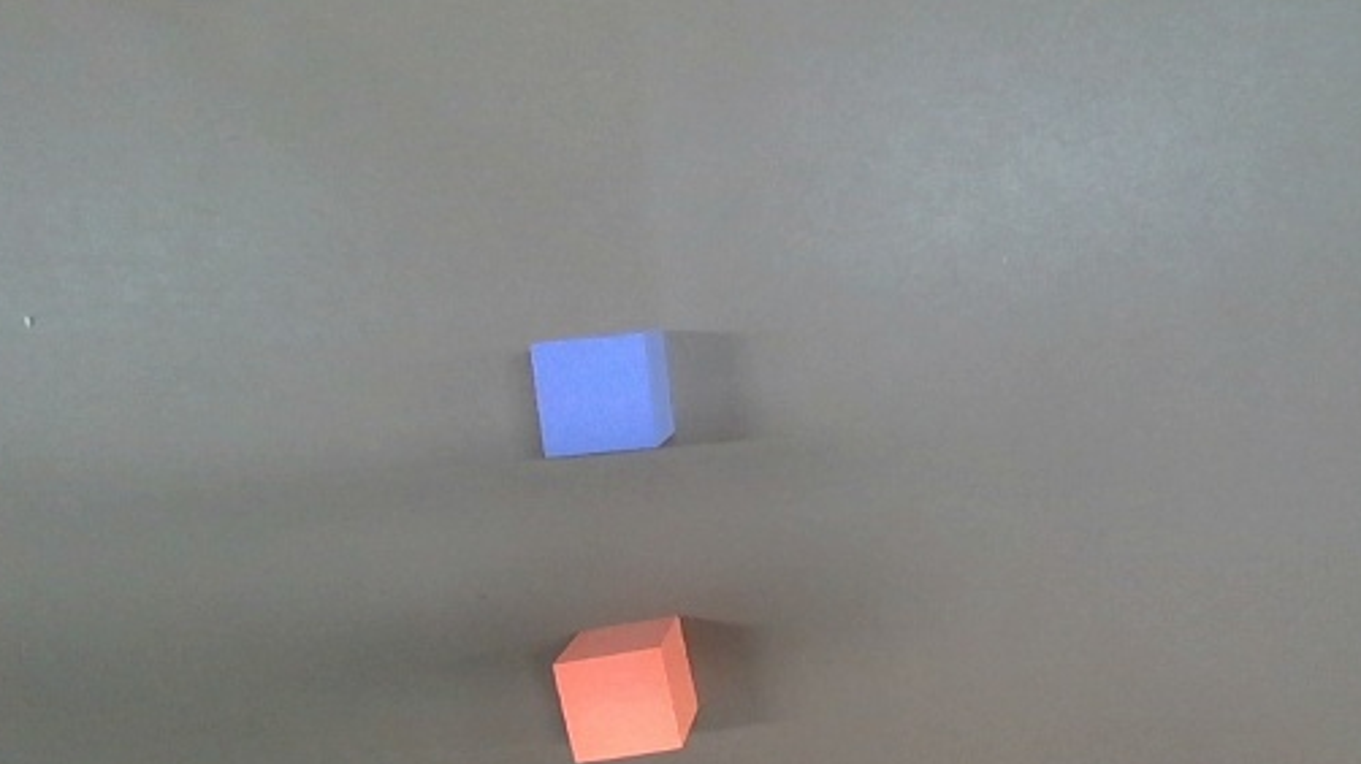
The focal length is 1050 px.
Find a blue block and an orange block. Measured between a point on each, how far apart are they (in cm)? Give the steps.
Blue block: pixel (600, 383), depth ≈ 53.8 cm
Orange block: pixel (624, 681), depth ≈ 57.6 cm
Gap in the image plane ≈ 16.0 cm
Depth gap = 57.6 - 53.8 = 3.8 cm
Distance = √(gap in the image plane² + depth gap²) = √(16.0² + 3.8²) = 16.4 cm
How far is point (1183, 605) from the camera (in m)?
0.619
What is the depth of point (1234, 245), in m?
0.577
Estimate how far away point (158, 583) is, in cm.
63.7
